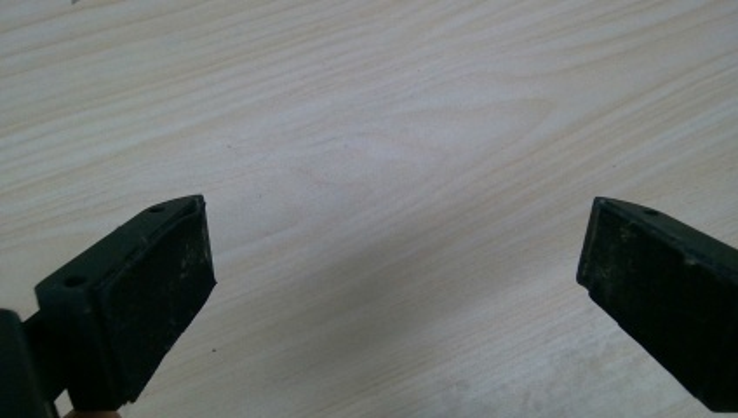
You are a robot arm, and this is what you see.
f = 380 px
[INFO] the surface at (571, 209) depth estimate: 16.5 cm
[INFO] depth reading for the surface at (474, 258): 15.9 cm
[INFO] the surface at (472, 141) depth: 17.2 cm
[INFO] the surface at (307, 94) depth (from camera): 17.5 cm
